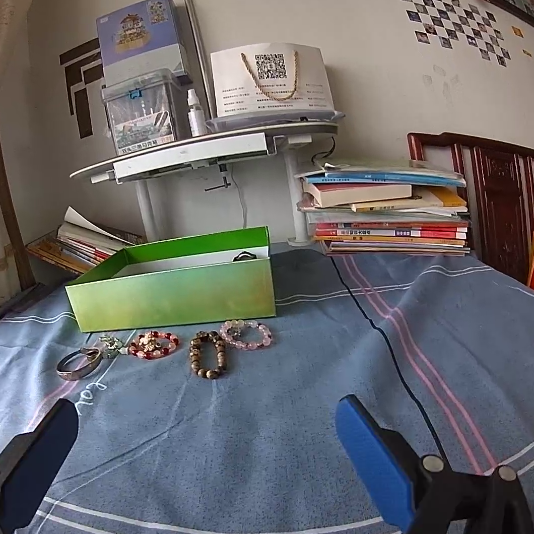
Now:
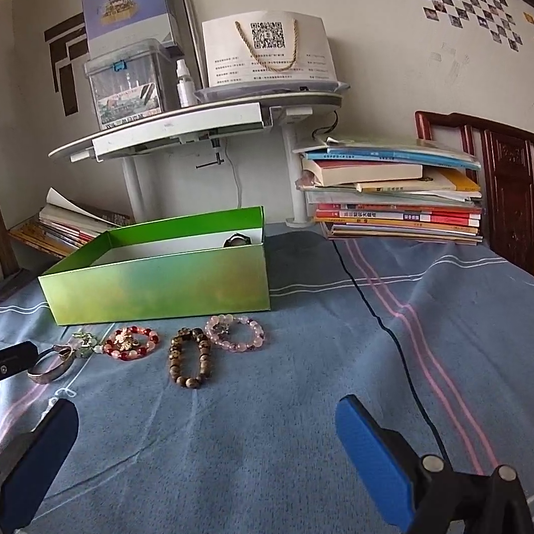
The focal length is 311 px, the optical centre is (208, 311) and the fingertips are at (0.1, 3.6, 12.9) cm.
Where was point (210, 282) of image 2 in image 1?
[222, 292]
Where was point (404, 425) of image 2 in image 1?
[393, 403]
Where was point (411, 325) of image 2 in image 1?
[399, 325]
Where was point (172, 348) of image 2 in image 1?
[192, 347]
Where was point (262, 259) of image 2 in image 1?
[268, 271]
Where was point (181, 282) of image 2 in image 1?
[197, 292]
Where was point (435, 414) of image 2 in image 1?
[420, 394]
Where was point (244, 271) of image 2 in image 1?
[253, 283]
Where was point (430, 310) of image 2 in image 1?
[417, 313]
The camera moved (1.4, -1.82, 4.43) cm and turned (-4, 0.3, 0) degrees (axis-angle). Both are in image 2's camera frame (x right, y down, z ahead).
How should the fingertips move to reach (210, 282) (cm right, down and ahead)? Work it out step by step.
Same point in image 1: (222, 292)
Lens distortion: small
Without the rotation = (222, 292) rotated by (4, -0.3, 0) degrees = (220, 270)
Parallax in y = 270 - 282 = -12 px
Pixels from centre = 270 - 311 = -41 px
Depth = (focal length * move down - pixels from centre * move ahead) / parallax = (311 * (-1.82) - (-41) * 4.43) / (-12) = (-566.02 - (-181.63)) / (-12) = -384.39 / (-12) = 32.0 cm
Right of the camera = (x - centre x) * depth / focal length = (210 - 208) * 32.0 / 311 = 0.2 cm
Down from the camera = (y - centre y) * depth / focal length = (282 - 311) * 32.0 / 311 = -3.0 cm
From the fingertips = (right, down, depth) - fingertips = (0.2, -3.0, 32.0) - (0.1, 3.6, 12.9) = (0.1, -6.6, 19.1) cm
Would the fingertips close on that exact spot? no
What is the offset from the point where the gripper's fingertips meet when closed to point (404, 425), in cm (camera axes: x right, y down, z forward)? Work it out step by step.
Same point in image 1: (393, 403)
Lens distortion: too large to triangulate
Depth by eye: about 16.0 cm
Right of the camera: about 12.6 cm
Down from the camera: about 7.3 cm
From the fingertips = (right, down, depth) - fingertips = (12.6, 7.3, 16.0) - (0.1, 3.6, 12.9) = (12.5, 3.7, 3.1) cm
Would the fingertips close on that exact spot? no
